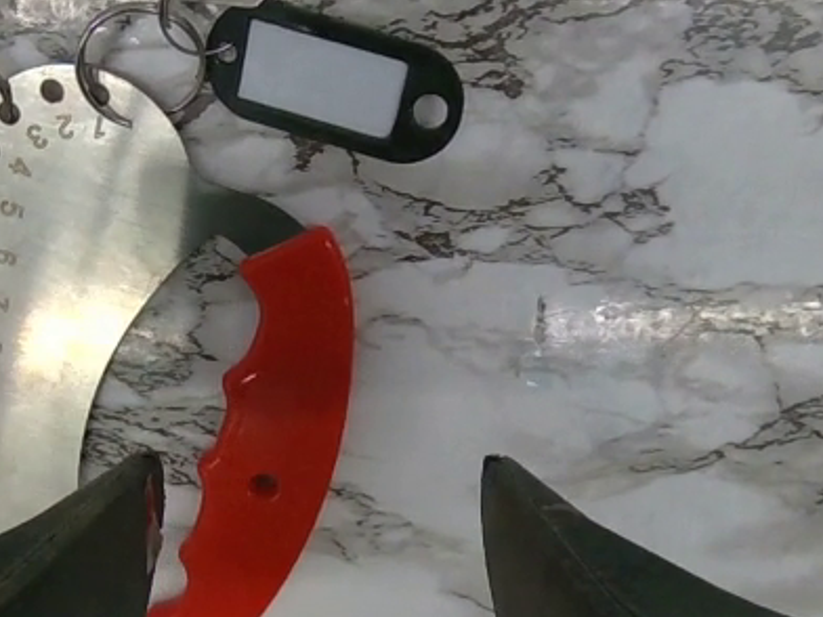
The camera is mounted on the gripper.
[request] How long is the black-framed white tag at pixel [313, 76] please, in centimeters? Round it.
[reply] It comes to about 5 centimeters.
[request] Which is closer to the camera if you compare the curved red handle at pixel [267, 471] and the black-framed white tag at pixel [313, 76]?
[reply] It looks like the black-framed white tag is nearer.
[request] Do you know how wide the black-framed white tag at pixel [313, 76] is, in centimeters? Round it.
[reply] About 2 centimeters.
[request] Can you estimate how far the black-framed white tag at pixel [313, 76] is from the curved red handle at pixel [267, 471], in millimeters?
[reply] Just about 84 millimeters.
